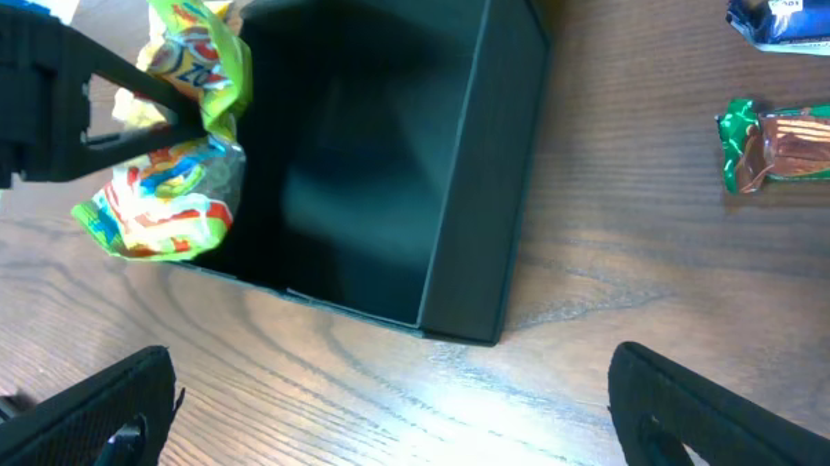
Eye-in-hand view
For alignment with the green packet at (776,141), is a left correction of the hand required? no
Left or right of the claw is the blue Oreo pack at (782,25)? right
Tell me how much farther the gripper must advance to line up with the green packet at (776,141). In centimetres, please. approximately 9.8 centimetres
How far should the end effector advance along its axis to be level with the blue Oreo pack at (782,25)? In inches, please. approximately 4.9 inches
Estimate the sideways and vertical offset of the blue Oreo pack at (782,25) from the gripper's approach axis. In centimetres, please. 16.0 centimetres to the right, then 6.7 centimetres up
